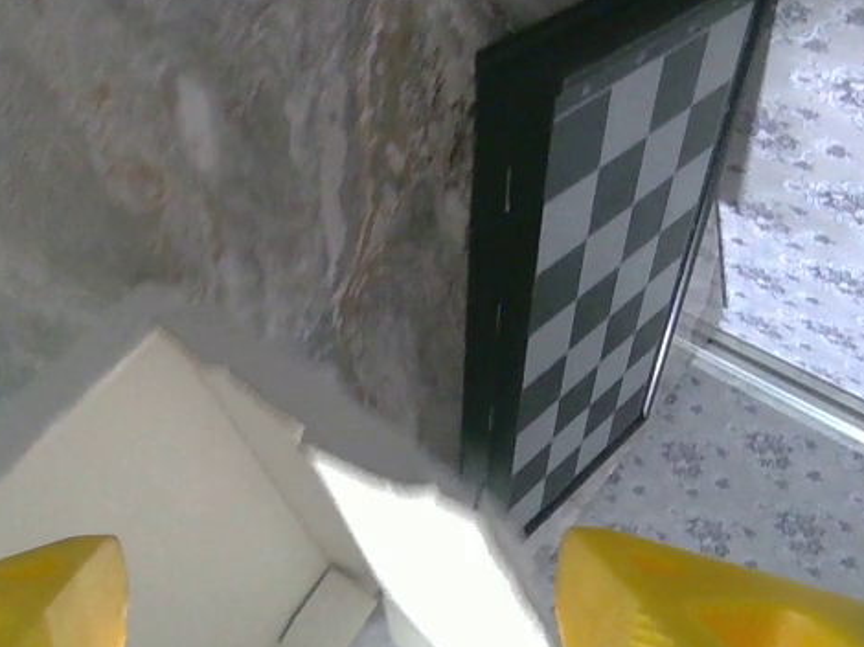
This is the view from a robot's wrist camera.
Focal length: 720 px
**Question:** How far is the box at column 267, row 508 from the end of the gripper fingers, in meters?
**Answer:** 0.233 m

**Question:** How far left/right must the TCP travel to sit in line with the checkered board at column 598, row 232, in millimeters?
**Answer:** Right by 131 mm

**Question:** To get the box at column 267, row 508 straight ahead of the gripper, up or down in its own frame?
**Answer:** Down

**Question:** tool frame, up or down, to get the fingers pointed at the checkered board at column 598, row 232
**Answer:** Down

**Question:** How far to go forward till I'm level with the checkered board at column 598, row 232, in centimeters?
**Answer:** 27.2 cm

